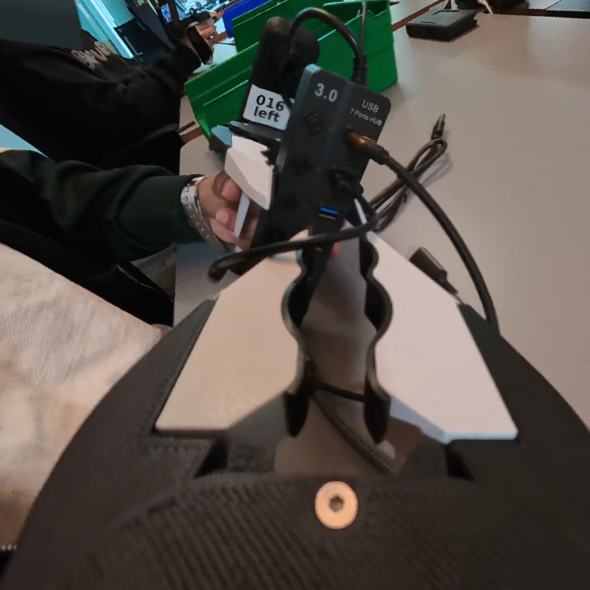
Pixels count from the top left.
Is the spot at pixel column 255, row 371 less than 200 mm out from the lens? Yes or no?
Yes
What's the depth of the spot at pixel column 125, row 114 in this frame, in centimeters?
The camera is 95 cm from the spot at pixel column 125, row 114.
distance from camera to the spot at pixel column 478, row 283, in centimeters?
16 cm, roughly.
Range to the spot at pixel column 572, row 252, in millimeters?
Roughly 198 mm from the viewpoint.
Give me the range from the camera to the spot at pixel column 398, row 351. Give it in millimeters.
Roughly 78 mm from the viewpoint.
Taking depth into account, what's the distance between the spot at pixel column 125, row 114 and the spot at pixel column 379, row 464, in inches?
42 in or so.
